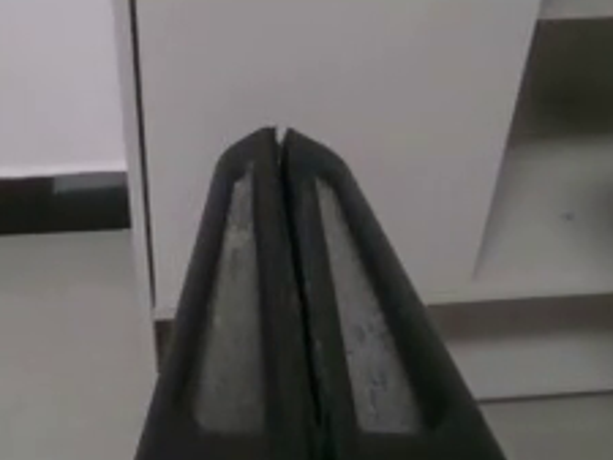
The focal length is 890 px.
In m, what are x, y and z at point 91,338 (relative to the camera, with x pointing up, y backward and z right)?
(-0.091, -0.728, -0.183)

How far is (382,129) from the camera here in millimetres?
527

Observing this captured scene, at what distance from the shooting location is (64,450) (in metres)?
0.660

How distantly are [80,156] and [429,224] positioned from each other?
339mm

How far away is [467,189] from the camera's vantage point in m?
0.574

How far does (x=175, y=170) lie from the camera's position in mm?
515

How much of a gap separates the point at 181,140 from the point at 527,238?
305 mm

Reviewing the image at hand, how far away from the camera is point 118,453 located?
0.660 meters

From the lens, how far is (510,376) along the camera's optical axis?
0.748 m

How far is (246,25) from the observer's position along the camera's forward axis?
1.520 ft

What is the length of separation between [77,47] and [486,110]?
1.140 feet

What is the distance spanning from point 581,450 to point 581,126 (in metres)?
0.266

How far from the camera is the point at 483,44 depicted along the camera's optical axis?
0.503 m

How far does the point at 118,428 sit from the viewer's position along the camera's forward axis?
676mm

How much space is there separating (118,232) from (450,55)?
0.409m

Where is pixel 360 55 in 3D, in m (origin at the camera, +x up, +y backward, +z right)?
(0.097, -0.491, 0.028)

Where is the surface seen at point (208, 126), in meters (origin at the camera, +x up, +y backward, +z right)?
(0.059, -0.501, -0.058)
